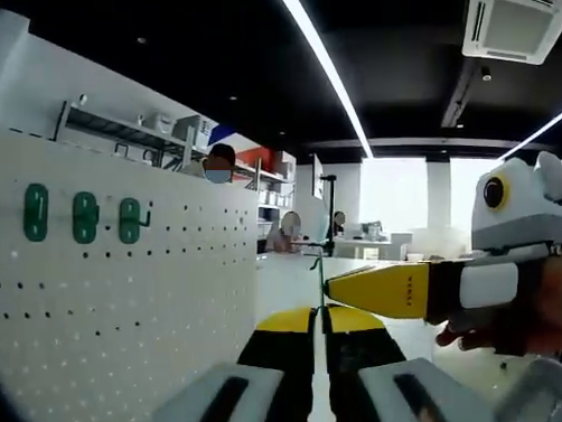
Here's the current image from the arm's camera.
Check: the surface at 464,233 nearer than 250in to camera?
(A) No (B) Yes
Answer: B
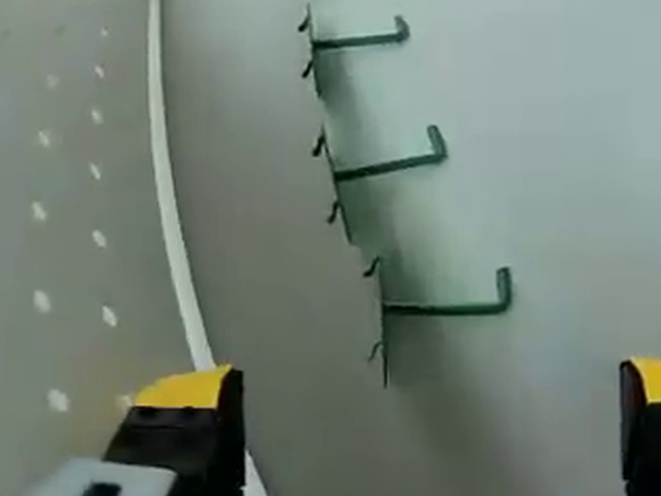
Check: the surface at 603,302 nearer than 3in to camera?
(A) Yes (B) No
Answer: B
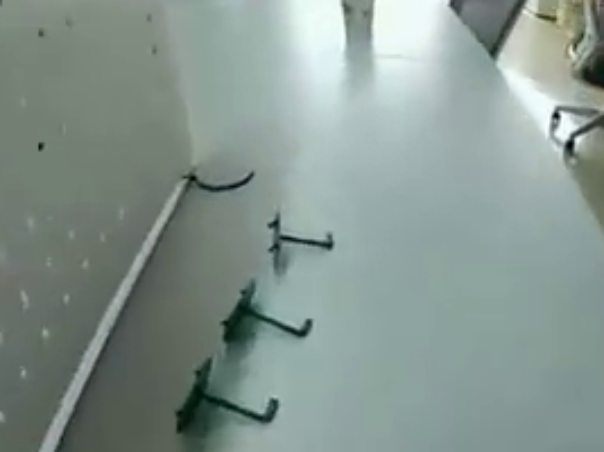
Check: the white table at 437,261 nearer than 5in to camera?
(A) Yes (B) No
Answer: B
